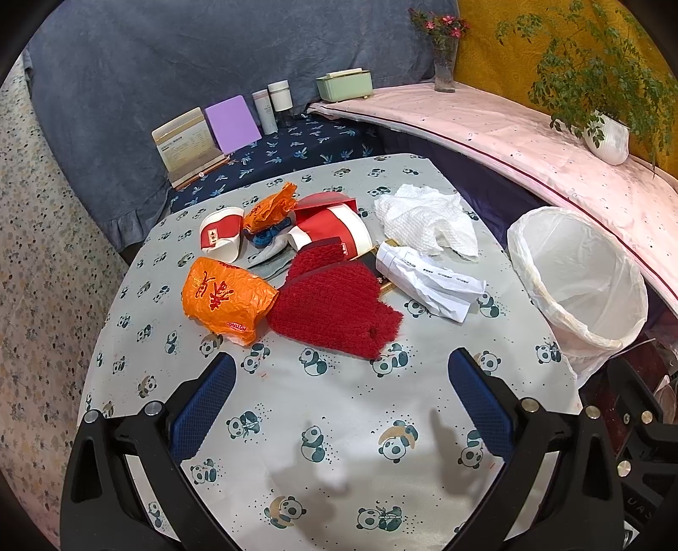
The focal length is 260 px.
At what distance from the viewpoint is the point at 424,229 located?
279 millimetres

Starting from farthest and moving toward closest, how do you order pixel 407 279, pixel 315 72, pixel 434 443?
pixel 315 72 → pixel 407 279 → pixel 434 443

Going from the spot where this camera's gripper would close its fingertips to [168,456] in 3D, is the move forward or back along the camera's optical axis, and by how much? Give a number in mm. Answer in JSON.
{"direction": "back", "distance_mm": 86}

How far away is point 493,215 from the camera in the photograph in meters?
0.641

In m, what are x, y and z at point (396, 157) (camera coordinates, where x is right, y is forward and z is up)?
(0.119, 0.501, 0.247)

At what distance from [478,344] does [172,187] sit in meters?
0.905

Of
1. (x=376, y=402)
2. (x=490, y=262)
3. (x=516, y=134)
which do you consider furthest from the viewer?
(x=516, y=134)

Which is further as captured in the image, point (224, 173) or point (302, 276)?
point (224, 173)

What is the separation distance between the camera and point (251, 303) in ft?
0.819

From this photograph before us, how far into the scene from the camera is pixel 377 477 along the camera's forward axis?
0.161m

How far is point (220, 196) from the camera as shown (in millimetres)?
534

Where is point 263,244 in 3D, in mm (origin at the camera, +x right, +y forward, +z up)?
(-108, 359, 43)

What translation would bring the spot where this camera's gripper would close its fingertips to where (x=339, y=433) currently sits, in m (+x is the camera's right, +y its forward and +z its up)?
(0.000, 0.061, -0.099)

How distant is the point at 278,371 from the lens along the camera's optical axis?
239 millimetres

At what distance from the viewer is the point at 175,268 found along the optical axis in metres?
0.387

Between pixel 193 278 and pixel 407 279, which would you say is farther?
pixel 193 278

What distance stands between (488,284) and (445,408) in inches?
5.74

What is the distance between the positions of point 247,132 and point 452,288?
0.939 meters

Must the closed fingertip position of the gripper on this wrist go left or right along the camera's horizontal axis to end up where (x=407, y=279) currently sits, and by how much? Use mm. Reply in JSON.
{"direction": "right", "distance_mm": 65}

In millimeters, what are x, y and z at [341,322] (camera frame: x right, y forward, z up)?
(1, 240, -44)

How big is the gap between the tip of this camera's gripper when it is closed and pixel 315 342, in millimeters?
116

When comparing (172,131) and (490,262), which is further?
(172,131)

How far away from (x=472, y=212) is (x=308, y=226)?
241 mm

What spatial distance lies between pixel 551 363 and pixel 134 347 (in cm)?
51.9

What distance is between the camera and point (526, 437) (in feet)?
0.161

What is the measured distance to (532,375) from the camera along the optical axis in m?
0.181

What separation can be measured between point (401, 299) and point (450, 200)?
0.665ft
